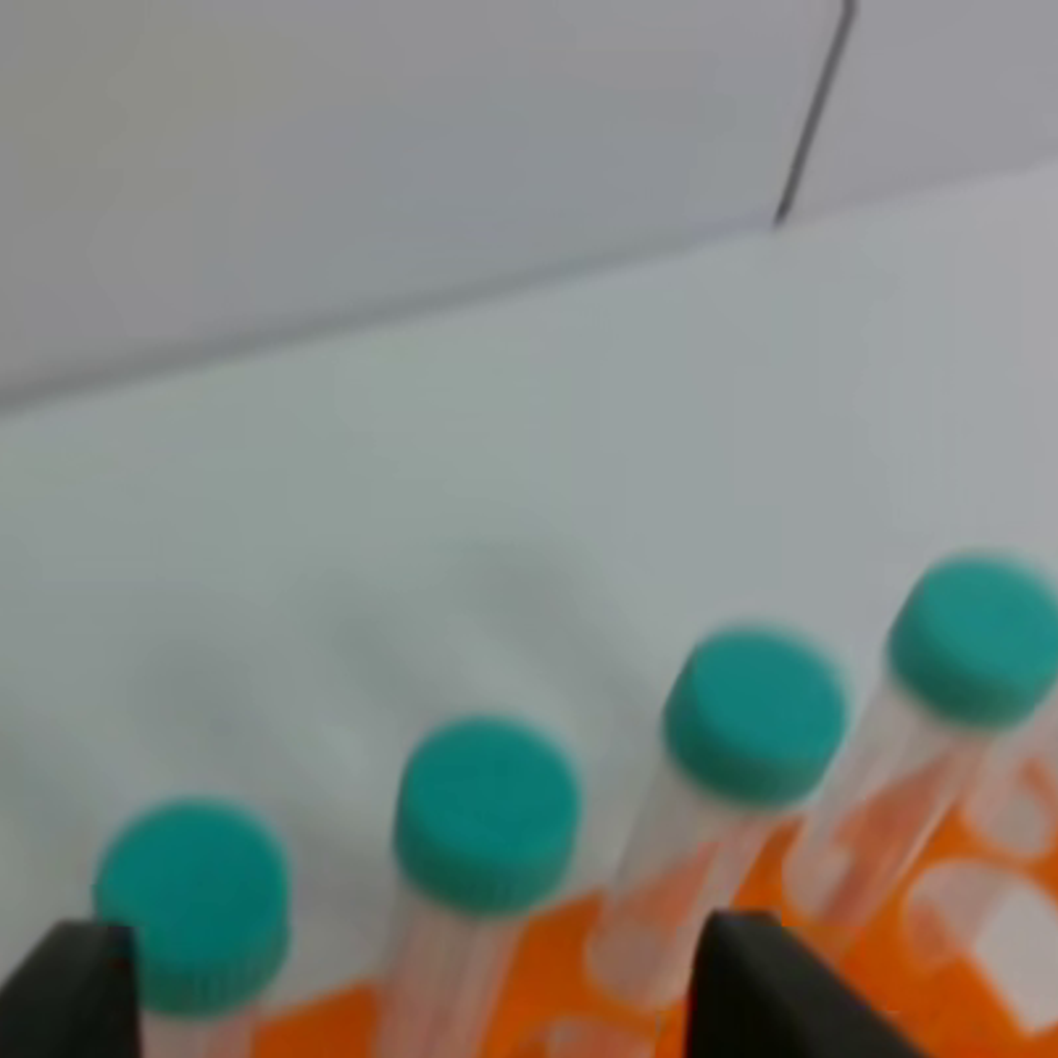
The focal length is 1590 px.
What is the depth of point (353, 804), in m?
0.325
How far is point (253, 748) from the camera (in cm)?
33.1
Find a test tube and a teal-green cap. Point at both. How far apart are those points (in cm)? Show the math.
Test tube: at (485, 804), depth ≈ 17.7 cm
Teal-green cap: at (193, 880), depth ≈ 17.0 cm
Offset in the image plane ≈ 3.2 cm
Depth offset = 17.7 - 17.0 = 0.7 cm
Straight-line distance = √(offset in the image plane² + depth offset²) = √(3.2² + 0.7²) = 3.3 cm
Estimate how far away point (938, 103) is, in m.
0.467
